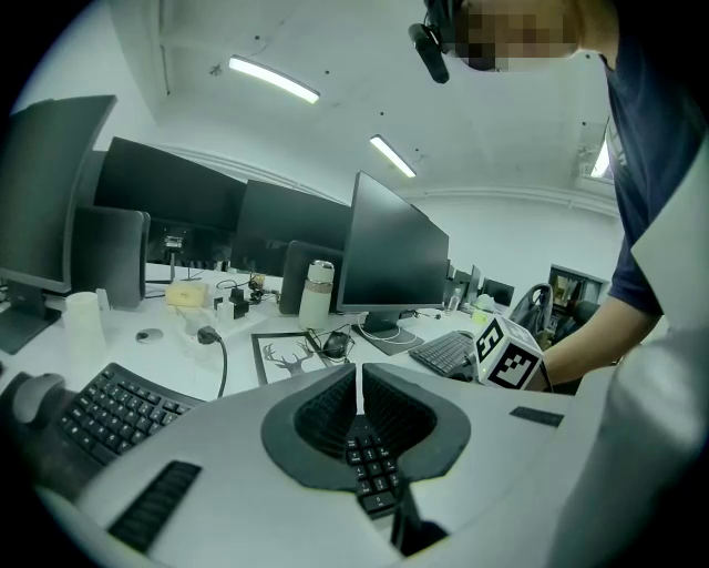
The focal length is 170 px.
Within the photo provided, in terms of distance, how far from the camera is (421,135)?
2358mm

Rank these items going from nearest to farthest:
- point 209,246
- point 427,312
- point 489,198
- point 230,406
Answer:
point 230,406, point 209,246, point 427,312, point 489,198

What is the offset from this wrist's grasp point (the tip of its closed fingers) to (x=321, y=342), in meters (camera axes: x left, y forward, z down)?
(0.098, 0.323, 0.108)

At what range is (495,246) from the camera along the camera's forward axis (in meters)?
2.61

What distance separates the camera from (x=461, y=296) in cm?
143.0

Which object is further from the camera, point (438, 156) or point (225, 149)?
point (438, 156)

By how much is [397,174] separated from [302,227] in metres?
4.12

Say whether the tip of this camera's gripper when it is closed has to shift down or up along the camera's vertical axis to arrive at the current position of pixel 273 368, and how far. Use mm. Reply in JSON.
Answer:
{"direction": "down", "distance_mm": 110}

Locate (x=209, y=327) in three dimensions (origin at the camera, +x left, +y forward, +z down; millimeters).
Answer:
(284, 261, 88)

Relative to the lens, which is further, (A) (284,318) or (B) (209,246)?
(B) (209,246)

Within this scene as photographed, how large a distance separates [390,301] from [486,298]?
7.341 feet

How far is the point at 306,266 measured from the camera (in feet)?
1.70

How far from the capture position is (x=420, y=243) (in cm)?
52.3

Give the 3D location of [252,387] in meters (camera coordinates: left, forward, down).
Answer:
(0.169, 0.222, 0.172)

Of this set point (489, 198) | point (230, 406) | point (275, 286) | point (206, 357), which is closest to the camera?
point (230, 406)

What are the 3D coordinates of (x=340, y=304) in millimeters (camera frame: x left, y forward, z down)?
(31, 348, 46)

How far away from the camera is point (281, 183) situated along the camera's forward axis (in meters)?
2.65

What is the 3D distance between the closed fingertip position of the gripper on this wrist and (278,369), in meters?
0.26

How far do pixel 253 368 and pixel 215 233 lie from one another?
603 mm

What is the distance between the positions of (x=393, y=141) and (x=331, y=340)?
379.2cm

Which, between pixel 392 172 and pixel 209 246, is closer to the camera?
pixel 209 246

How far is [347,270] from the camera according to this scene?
34.6 centimetres

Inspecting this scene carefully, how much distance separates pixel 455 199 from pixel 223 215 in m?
4.12

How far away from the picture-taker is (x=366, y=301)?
1.277 ft

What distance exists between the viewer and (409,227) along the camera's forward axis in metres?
0.48

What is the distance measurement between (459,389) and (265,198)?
0.76 metres

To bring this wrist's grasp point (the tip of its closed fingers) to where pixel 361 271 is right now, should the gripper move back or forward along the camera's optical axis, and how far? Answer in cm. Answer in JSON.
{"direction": "forward", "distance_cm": 26.2}
